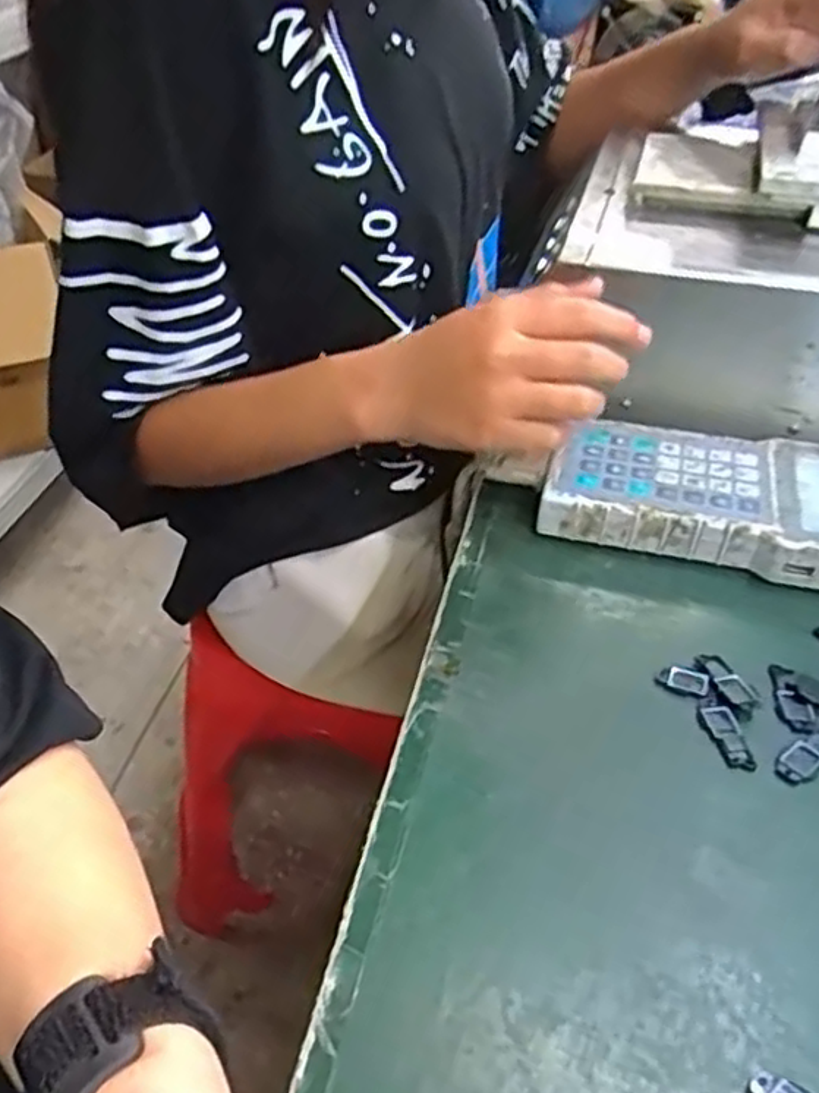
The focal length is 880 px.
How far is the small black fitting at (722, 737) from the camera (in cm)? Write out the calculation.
Edges: (706, 703), (752, 772)
Real size ≈ 3.8 cm
Size in pixels = √((752 − 706)² + (772 − 703)²) = 83 px
Distance from the camera = focal length × real size / size in pixels = 880 × 3.8 / 83 = 40.3 cm
